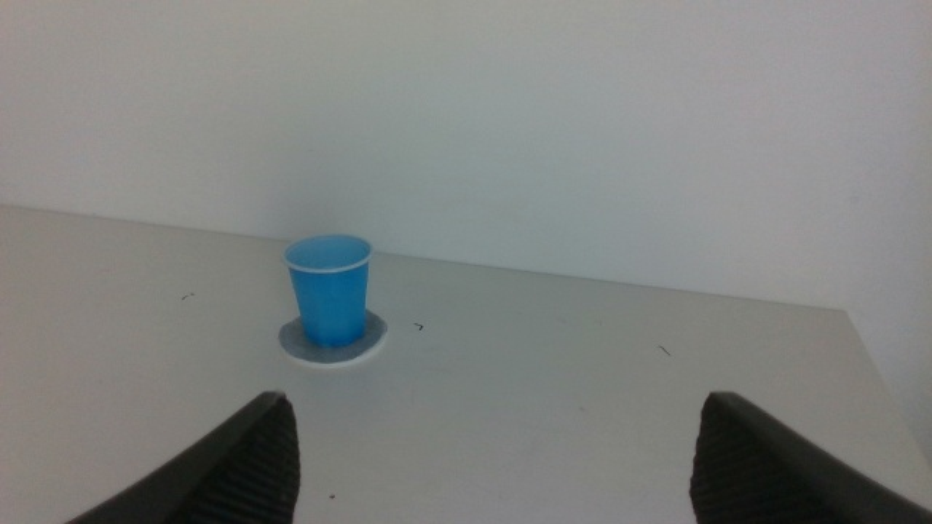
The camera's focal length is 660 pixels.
Query: Along the approach direction, how far must the gripper still advance to reach the cup, in millimeters?
Result: 412 millimetres
Query: What side-to-side motion aligns the claw with the cup, in millimeters?
Result: left 125 millimetres
